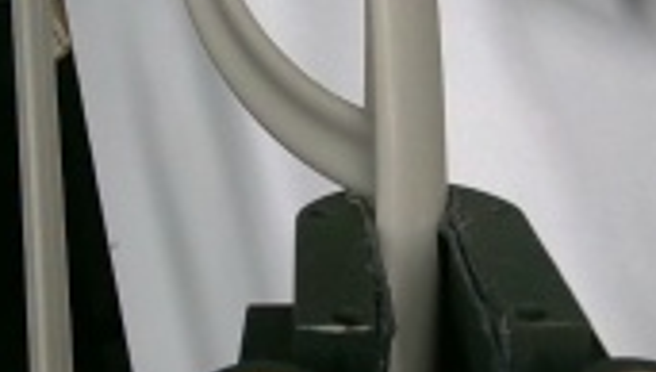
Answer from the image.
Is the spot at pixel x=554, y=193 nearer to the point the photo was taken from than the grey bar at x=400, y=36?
No

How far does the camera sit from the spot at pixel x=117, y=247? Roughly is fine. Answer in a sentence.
It's about 25cm away.

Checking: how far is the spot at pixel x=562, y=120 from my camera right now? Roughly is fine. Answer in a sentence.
The camera is 26cm from the spot at pixel x=562, y=120.

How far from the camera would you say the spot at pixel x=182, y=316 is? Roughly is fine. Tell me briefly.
About 24cm from the camera.

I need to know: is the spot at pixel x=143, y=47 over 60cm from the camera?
No

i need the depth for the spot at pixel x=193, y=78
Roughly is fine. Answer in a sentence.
I'd say 27cm.

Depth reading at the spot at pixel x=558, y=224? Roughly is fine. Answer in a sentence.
It's about 24cm away.

